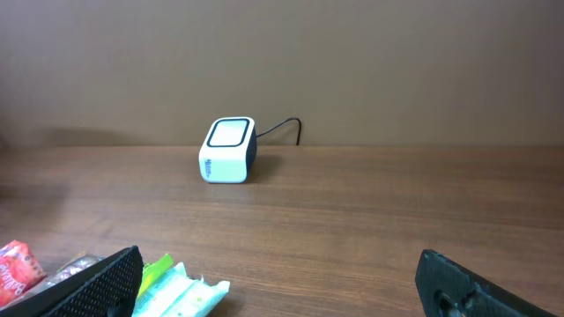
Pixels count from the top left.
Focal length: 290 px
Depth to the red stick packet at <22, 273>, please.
It's about 32.6 cm away.
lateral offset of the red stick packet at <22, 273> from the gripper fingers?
About 29.6 cm left.
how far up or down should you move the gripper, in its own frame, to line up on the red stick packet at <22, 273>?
It's 18.5 cm down.
